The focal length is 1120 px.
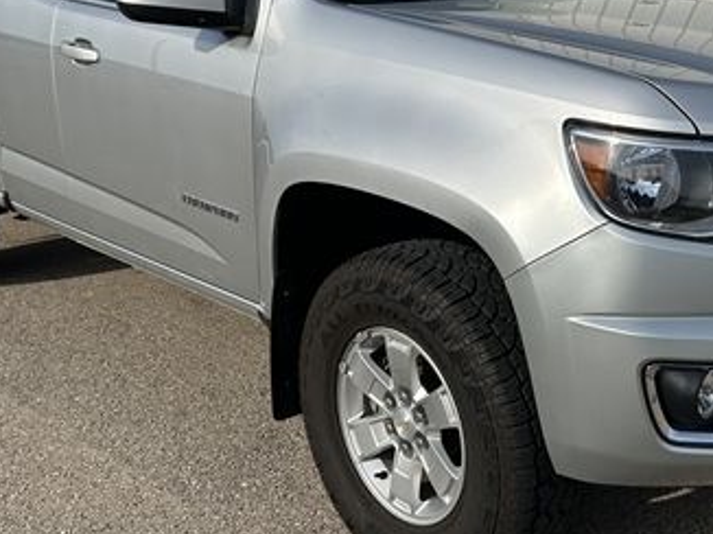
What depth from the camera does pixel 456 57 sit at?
7.98 feet

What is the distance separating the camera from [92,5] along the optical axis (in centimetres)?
369

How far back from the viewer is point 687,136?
2.08 meters

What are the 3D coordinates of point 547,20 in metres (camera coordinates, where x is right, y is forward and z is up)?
(0.47, 2.71, 0.61)

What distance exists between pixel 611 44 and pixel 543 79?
0.29m

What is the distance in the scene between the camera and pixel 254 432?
3603 mm

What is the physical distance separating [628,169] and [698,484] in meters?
0.67

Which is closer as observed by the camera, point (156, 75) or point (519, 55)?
point (519, 55)

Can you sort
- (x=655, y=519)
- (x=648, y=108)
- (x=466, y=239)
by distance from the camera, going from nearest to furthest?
(x=648, y=108), (x=466, y=239), (x=655, y=519)

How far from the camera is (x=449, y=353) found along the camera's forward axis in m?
2.41

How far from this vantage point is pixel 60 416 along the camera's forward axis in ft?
12.5

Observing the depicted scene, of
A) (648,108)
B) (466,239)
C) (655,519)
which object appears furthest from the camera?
(655,519)

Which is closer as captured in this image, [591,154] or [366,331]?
[591,154]

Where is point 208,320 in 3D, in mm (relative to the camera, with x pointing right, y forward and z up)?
(-590, 4657, -211)

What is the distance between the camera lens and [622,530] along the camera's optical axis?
2.90 meters

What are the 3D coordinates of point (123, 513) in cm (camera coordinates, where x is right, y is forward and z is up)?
(-62, 316, -65)

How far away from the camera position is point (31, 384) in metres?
4.09

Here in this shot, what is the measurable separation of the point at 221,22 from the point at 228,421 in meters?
1.34

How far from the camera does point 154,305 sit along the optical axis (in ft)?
16.1

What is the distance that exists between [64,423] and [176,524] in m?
0.82

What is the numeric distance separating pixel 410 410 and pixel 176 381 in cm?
158

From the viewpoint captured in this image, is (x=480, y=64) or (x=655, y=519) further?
(x=655, y=519)

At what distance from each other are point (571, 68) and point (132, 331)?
2.77 meters
